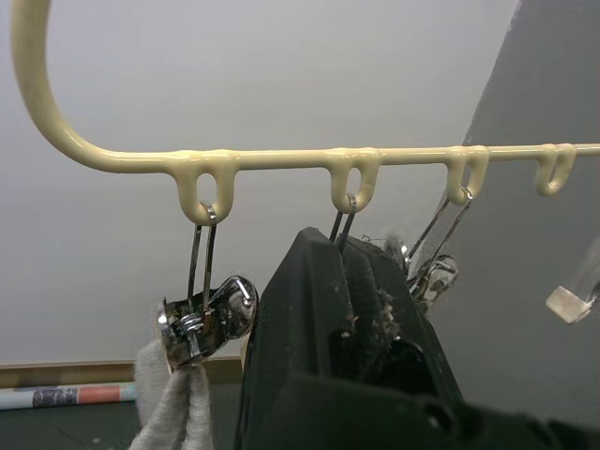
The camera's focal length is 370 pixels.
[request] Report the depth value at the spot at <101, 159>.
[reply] About 3.8 inches.
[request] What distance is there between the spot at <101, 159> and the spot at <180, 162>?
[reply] About 0.8 inches.
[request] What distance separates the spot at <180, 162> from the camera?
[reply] About 3.8 inches.
